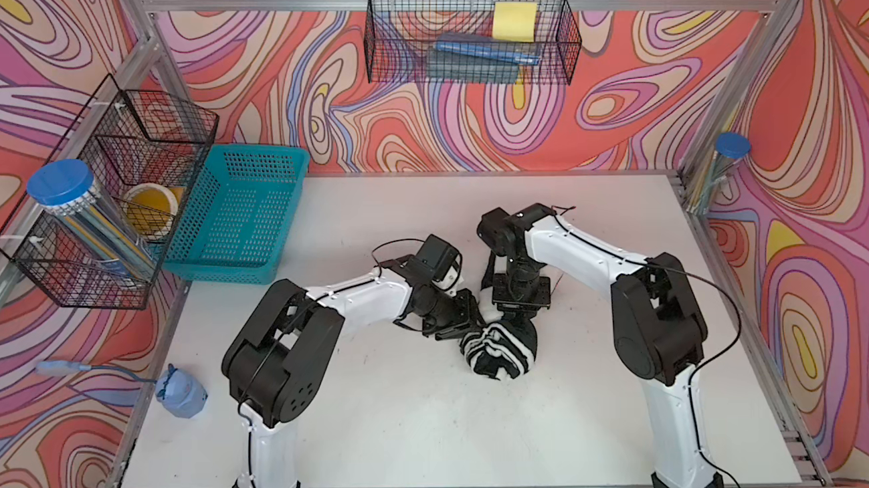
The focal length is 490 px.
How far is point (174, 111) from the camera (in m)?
1.076
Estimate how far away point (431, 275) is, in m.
0.770
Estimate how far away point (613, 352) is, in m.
0.608
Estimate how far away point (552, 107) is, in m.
1.126
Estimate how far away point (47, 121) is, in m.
0.713
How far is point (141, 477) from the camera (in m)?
0.804
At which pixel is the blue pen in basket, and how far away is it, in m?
(470, 49), 0.894 m
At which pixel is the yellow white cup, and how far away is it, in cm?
(151, 212), 71.6 cm
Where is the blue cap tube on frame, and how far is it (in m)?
(730, 149), 1.037 m
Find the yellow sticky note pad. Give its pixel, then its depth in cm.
(512, 21), 90.9 cm
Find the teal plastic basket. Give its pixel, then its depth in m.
(234, 224), 1.129 m
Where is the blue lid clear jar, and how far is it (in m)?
(64, 188), 0.574 m
